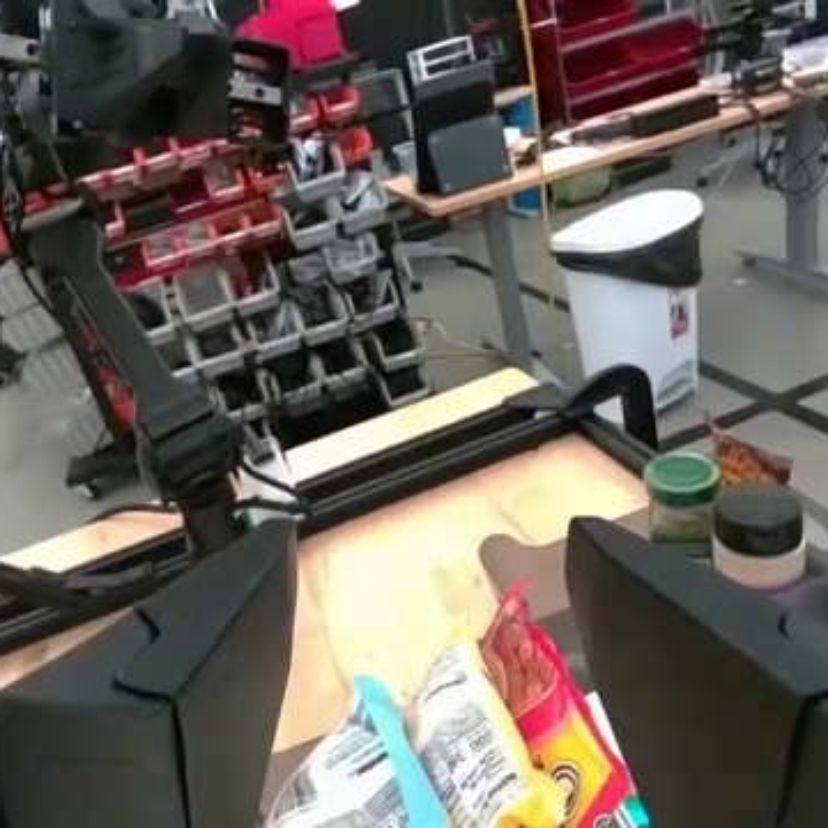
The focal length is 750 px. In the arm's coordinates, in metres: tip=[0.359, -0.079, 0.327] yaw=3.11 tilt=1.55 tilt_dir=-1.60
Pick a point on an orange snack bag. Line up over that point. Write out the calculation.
Orange snack bag: pixel (534, 686)
Spot straight below the gripper: below the picture
Offset right in the picture ≈ 0.019 m
Offset up in the picture ≈ 0.181 m
Picture right, in the arm's axes = (cos(yaw), sin(yaw)) = (cos(3.11), sin(3.11)) = (-1.000, 0.032)
Picture up, in the arm's axes = (-sin(yaw), cos(yaw)) = (-0.032, -1.000)
Move = offset right · picture right + offset up · picture up = 0.019 · (-1.000, 0.032) + 0.181 · (-0.032, -1.000) = (-0.025, -0.180) m
Target = tip + move = (0.359, -0.079) + (-0.025, -0.180) = (0.334, -0.259) m
Length of the move = √((-0.025)² + (-0.180)²) = 0.182 m
Lined up already (within 0.02 m)? 0.182 ≥ 0.02, so no
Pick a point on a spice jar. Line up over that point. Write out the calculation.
Spice jar: pixel (684, 474)
Spot straight below the gripper: below the picture
Offset right in the picture ≈ 0.144 m
Offset up in the picture ≈ 0.314 m
Picture right, in the arm's axes = (cos(yaw), sin(yaw)) = (cos(3.11), sin(3.11)) = (-1.000, 0.032)
Picture up, in the arm's axes = (-sin(yaw), cos(yaw)) = (-0.032, -1.000)
Move = offset right · picture right + offset up · picture up = 0.144 · (-1.000, 0.032) + 0.314 · (-0.032, -1.000) = (-0.154, -0.309) m
Target = tip + move = (0.359, -0.079) + (-0.154, -0.309) = (0.205, -0.388) m
Length of the move = √((-0.154)² + (-0.309)²) = 0.345 m
Lined up already (within 0.02 m)? 0.345 ≥ 0.02, so no
